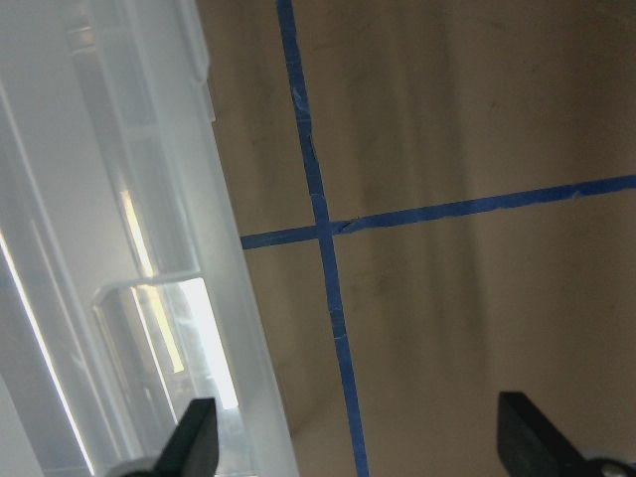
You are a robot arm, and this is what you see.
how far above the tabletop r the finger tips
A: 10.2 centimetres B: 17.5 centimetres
B: 17.5 centimetres
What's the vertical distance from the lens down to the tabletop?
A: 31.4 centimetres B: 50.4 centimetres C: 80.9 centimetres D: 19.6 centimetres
A: 31.4 centimetres
